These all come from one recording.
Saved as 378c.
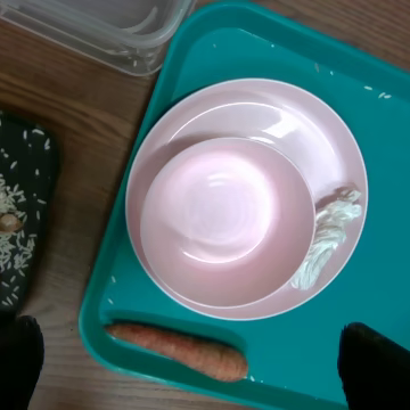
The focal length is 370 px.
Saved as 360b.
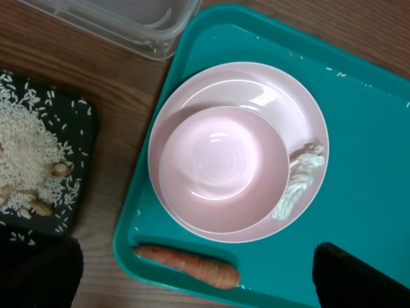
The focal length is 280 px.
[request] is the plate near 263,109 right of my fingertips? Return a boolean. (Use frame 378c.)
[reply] True
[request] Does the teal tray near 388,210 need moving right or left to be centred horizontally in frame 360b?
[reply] Left.
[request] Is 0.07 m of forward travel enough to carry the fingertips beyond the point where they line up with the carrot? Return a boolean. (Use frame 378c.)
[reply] False
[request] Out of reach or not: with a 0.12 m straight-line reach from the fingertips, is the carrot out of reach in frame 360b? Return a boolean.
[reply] True
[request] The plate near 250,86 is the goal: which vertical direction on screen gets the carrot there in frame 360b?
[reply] Up.
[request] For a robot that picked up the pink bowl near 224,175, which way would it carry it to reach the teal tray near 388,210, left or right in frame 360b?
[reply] Right.
